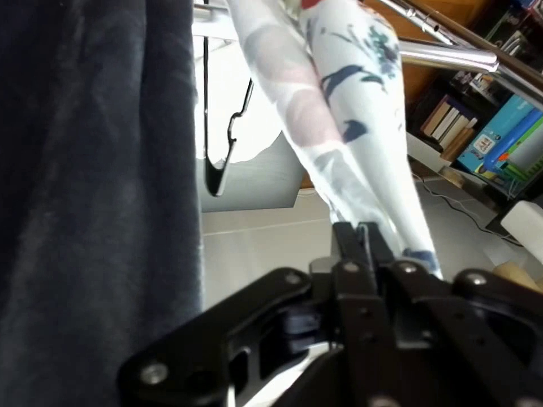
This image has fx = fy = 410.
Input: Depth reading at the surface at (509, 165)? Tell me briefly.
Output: Close to 129.6 centimetres.
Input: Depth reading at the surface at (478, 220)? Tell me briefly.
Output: Close to 153.3 centimetres.
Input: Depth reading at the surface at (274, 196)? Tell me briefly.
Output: Close to 100.1 centimetres.
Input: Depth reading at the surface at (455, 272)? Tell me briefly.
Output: Close to 133.5 centimetres.
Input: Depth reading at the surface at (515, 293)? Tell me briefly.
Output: Close to 11.3 centimetres.
